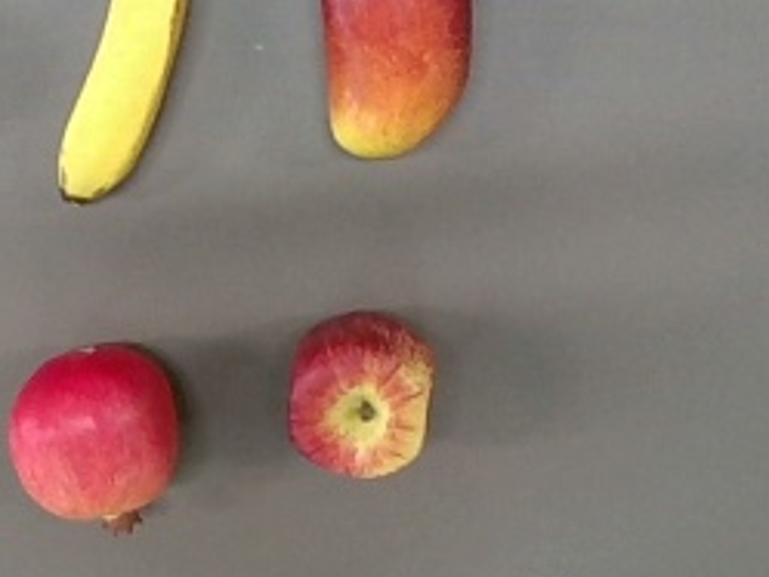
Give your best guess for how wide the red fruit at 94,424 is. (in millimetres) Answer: 74 millimetres
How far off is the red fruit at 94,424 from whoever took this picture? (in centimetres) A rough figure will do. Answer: 52 centimetres
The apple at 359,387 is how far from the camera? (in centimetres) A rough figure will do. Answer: 51 centimetres
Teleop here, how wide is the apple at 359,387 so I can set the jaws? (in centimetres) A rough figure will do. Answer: 6 centimetres
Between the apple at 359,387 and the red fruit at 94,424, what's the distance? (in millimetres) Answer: 117 millimetres
